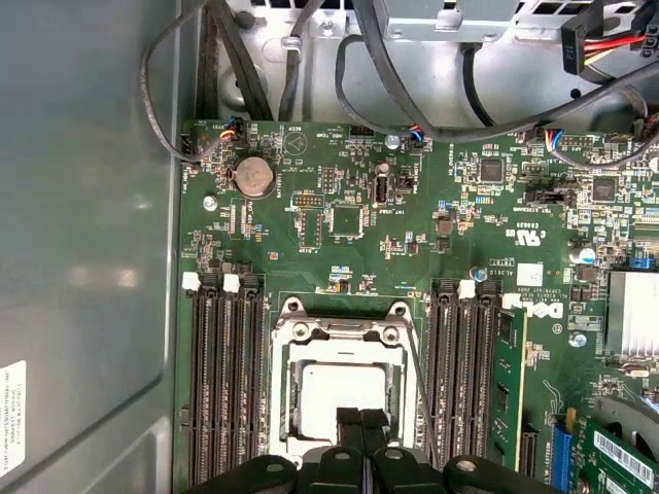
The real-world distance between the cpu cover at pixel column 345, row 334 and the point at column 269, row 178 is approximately 89 mm.
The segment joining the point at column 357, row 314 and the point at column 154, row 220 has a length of 111 mm.
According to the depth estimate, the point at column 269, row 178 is 208 mm from the camera.
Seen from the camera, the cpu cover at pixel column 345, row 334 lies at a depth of 209 mm.
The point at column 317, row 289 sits 214 mm from the camera.
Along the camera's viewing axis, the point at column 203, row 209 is 216 mm out.
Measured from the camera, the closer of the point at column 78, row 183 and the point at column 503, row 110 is the point at column 78, row 183.
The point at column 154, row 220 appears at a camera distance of 194 mm.
